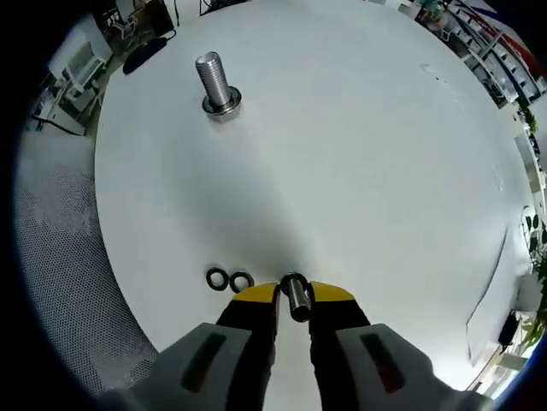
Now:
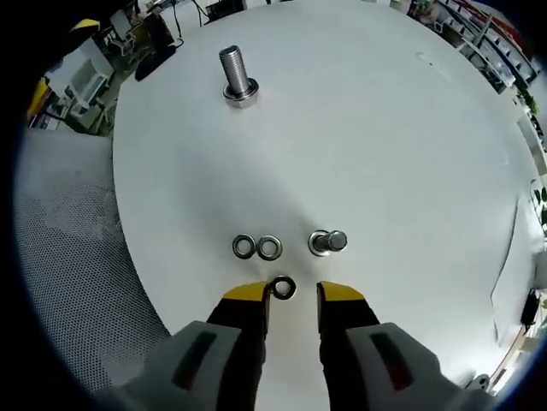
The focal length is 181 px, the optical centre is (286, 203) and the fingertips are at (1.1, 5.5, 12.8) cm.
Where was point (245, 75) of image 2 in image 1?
[226, 86]
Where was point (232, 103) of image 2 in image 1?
[212, 116]
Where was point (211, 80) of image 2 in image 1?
[194, 84]
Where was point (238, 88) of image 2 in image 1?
[218, 100]
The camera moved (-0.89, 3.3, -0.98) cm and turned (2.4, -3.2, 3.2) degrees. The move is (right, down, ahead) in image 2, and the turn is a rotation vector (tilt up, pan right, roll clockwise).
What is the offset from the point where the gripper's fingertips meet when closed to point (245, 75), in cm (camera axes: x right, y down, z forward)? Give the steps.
Same point in image 1: (226, 86)
Lens distortion: too large to triangulate
Estimated depth ≈ 14.1 cm
Right of the camera ≈ -4.0 cm
Down from the camera ≈ -12.5 cm
Offset = (right, down, depth) - fingertips = (-4.0, -12.5, 14.1) - (1.1, 5.5, 12.8) = (-5.1, -18.0, 1.3) cm
Is that point where the fingertips would close? no
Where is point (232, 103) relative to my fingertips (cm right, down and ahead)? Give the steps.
Same point in image 1: (212, 116)
Lens distortion: too large to triangulate
Estimated depth ≈ 16.4 cm
Right of the camera ≈ -5.7 cm
Down from the camera ≈ -10.6 cm
Offset = (right, down, depth) - fingertips = (-5.7, -10.6, 16.4) - (1.1, 5.5, 12.8) = (-6.8, -16.1, 3.6) cm
Is that point where the fingertips would close? no
